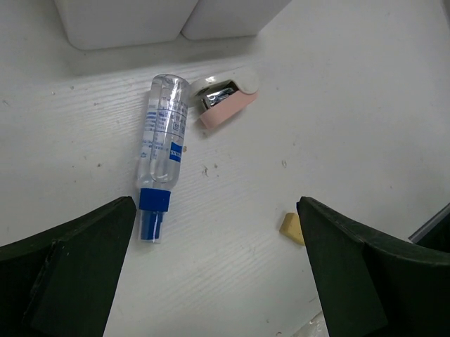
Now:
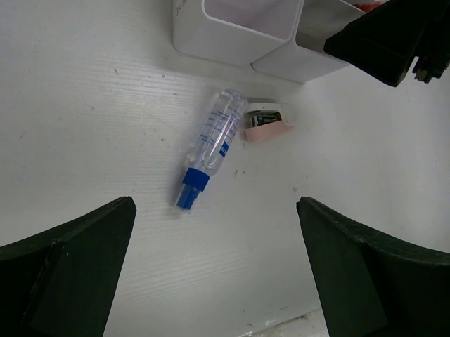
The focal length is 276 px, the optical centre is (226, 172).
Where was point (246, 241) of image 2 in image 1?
[245, 244]
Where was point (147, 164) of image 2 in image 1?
[90, 201]
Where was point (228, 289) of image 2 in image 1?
[241, 305]
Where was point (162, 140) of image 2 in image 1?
[99, 165]
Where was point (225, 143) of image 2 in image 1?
[174, 144]
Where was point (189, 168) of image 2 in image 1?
[141, 189]
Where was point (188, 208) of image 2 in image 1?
[156, 236]
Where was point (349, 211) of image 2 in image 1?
[356, 164]
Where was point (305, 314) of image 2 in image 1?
hidden
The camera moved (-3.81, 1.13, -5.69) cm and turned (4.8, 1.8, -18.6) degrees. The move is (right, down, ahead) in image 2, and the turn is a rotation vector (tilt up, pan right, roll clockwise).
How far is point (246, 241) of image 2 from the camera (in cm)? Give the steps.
Same point in image 1: (245, 244)
Lens distortion: small
Without the rotation = (245, 244) rotated by (-4.8, -1.8, 18.6) degrees = (208, 270)
Shift in x = 208 - 246 = -38 px
Pixels from centre = 208 - 226 = -18 px
Depth = (focal length · move right - pixels from centre · move ahead) / shift = (276 · (-3.81) - (-18) · (-5.69)) / (-38) = (-1051.56 - 102.42) / (-38) = -1153.98 / (-38) = 30.4 cm
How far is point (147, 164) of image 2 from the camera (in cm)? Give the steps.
Same point in image 1: (90, 201)
Lens distortion: small
Without the rotation = (90, 201) rotated by (-4.8, -1.8, 18.6) degrees = (72, 177)
Shift in x = 72 - 147 = -75 px
Pixels from centre = 72 - 226 = -154 px
Depth = (focal length · move right - pixels from centre · move ahead) / shift = (276 · (-3.81) - (-154) · (-5.69)) / (-75) = (-1051.56 - 876.26) / (-75) = -1927.82 / (-75) = 25.7 cm
